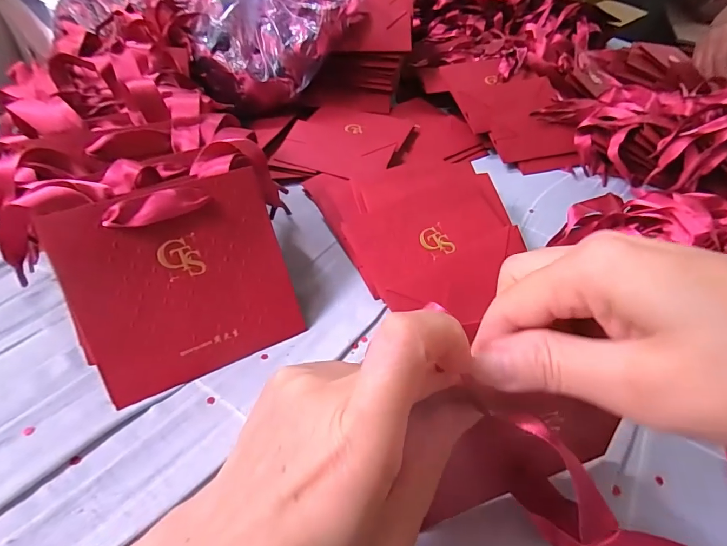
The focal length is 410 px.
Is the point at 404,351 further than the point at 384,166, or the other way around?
the point at 384,166

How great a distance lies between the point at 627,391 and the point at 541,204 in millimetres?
401

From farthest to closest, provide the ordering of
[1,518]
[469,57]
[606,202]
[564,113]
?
[469,57]
[564,113]
[606,202]
[1,518]

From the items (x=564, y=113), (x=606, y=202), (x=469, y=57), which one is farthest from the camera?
(x=469, y=57)

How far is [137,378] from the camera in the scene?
1.006ft

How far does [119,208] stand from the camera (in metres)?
0.284

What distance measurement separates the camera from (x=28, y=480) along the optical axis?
277 millimetres

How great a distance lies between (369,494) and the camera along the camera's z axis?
0.396ft

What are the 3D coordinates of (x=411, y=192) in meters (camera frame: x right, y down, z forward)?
(0.049, -0.081, 0.396)

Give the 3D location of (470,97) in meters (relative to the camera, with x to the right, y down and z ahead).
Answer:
(0.150, -0.246, 0.539)

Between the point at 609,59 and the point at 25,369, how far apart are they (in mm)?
885

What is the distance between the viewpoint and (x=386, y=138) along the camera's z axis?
521mm

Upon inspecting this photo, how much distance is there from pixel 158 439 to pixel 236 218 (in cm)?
16.0

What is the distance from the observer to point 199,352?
31.9 centimetres

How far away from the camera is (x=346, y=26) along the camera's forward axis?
1.761ft

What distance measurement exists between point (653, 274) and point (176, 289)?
297mm

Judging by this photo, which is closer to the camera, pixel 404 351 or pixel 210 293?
pixel 404 351

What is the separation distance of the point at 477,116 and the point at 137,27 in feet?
1.460

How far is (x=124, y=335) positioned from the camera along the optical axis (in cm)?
30.3

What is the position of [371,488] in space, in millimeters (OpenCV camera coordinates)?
(3, 61, 120)

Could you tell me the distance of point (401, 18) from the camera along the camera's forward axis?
0.549m

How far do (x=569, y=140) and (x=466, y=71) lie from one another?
184mm
